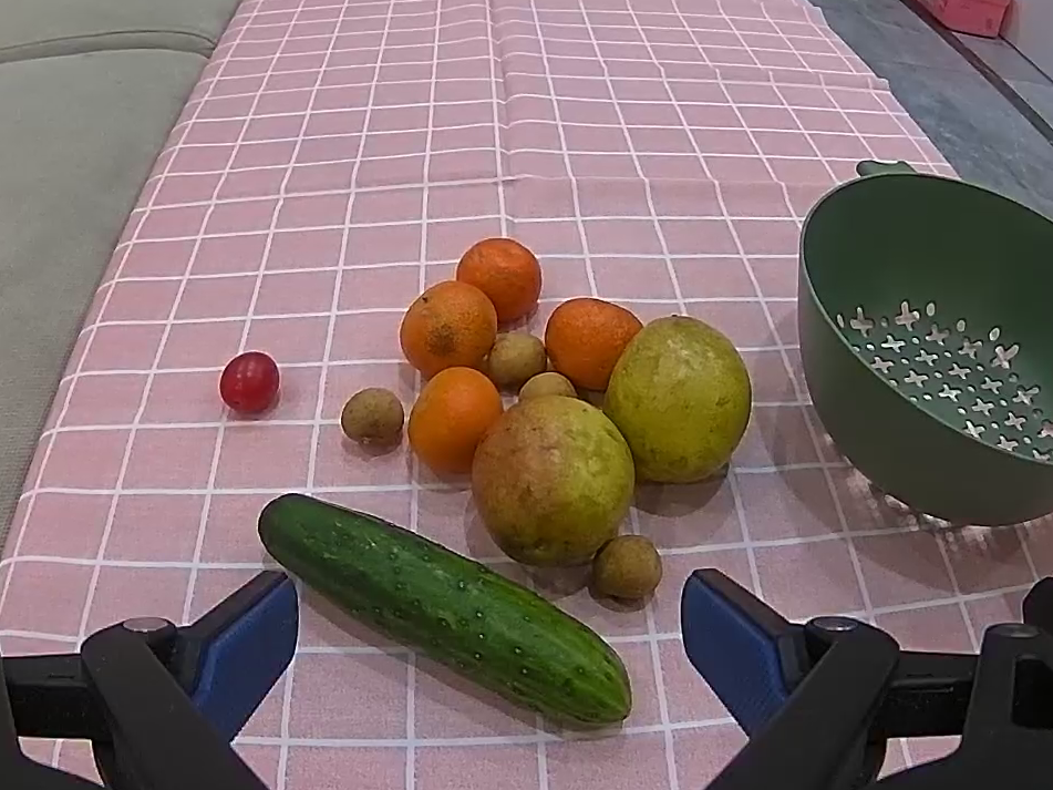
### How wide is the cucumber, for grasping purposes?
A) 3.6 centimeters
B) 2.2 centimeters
A)

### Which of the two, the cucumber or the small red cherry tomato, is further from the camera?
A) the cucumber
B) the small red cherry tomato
B)

